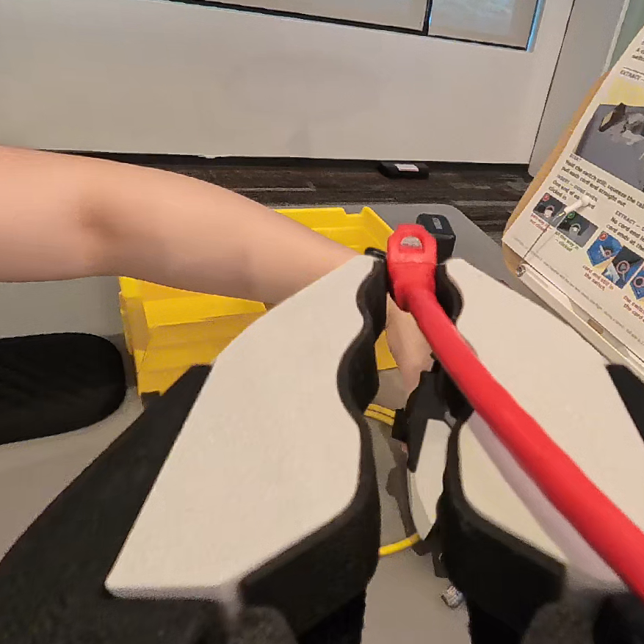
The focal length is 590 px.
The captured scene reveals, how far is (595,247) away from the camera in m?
0.501

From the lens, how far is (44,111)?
9.289ft

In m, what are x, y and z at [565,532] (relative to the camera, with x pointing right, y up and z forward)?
(0.029, -0.024, 0.066)

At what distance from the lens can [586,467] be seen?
7.3cm

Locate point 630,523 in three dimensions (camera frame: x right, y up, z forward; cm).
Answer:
(3.3, -2.1, 5.9)

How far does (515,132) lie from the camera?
360.5 centimetres

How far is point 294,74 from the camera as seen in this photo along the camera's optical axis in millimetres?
3035

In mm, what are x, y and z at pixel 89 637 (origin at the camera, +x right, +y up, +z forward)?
(-22, -31, 66)

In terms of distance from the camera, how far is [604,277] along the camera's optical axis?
0.488 meters

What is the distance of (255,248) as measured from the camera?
0.436 m

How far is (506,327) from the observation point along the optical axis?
100 millimetres

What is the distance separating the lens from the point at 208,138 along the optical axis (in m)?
3.089
